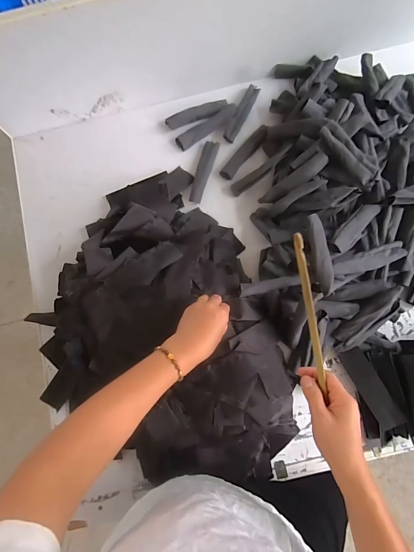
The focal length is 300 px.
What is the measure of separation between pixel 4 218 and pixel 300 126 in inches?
63.87

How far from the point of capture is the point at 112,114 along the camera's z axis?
0.71 metres

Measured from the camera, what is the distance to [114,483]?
59.3 cm

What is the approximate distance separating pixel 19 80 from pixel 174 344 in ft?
2.06

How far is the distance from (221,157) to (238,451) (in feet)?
2.02

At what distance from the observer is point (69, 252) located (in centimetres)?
68.0

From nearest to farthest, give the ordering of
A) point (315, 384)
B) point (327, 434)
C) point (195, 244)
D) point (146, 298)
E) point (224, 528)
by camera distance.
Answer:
point (224, 528) → point (327, 434) → point (315, 384) → point (146, 298) → point (195, 244)

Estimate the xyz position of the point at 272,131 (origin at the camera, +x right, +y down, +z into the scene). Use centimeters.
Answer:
(14.2, -31.2, 63.7)

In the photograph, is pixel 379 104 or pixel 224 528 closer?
pixel 224 528

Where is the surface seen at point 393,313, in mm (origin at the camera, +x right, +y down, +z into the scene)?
(366, 74, 580)

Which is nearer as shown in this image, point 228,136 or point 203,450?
point 203,450

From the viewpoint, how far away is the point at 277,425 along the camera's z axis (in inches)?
22.55

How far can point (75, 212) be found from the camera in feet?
2.26

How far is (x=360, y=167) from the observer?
0.56 meters

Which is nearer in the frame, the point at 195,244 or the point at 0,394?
the point at 195,244

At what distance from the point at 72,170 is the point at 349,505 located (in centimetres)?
80.8

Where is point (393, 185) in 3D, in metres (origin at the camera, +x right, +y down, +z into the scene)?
(0.379, -0.184, 0.601)

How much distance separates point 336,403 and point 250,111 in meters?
0.63

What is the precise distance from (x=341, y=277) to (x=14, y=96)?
0.77 metres

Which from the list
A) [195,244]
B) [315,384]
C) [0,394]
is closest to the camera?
[315,384]

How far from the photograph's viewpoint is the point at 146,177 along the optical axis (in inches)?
26.83

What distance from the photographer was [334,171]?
1.913 ft

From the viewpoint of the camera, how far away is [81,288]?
0.56m
